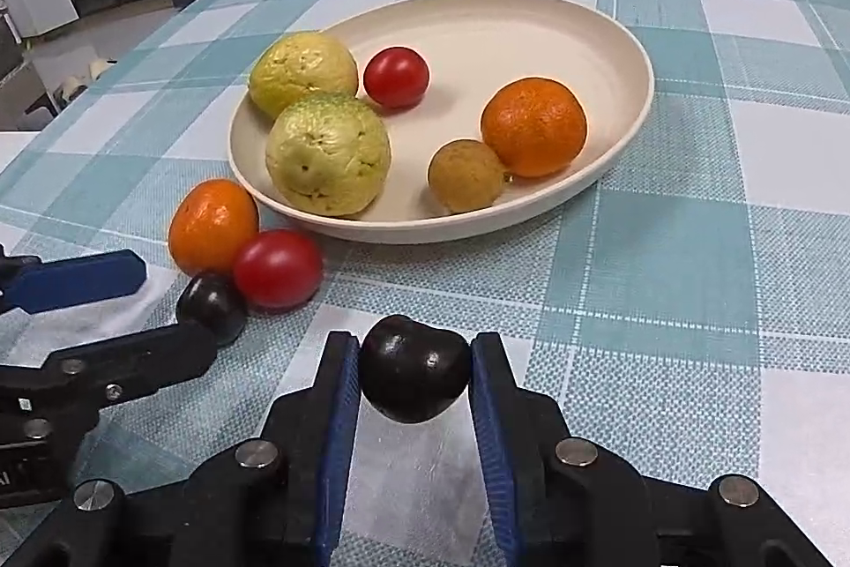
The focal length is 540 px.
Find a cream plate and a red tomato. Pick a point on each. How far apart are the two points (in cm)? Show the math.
Cream plate: at (481, 41), depth: about 32.9 cm
Red tomato: at (398, 77), depth: about 27.7 cm
Gap across the image: about 6.4 cm
Depth gap = 32.9 - 27.7 = 5.2 cm
Total distance = sqrt(gap across the image^2 + depth gap^2) = sqrt(6.4^2 + 5.2^2) = 8.2 cm
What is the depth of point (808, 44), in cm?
28.2
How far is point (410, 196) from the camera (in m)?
0.242
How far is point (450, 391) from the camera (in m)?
0.118
